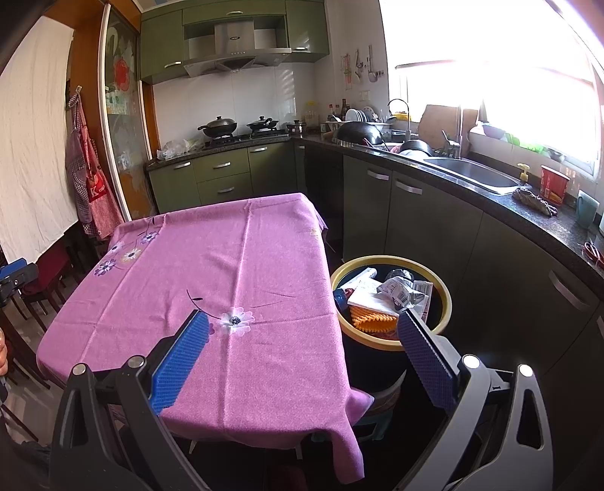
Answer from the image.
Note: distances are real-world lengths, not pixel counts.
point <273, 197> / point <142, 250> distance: 37.6 cm
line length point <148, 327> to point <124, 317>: 6.9 cm
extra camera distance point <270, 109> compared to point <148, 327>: 176.7 cm
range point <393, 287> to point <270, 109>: 229.2 cm
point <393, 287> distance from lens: 36.1 cm
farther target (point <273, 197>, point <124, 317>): Point <273, 197>
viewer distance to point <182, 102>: 173.9 cm
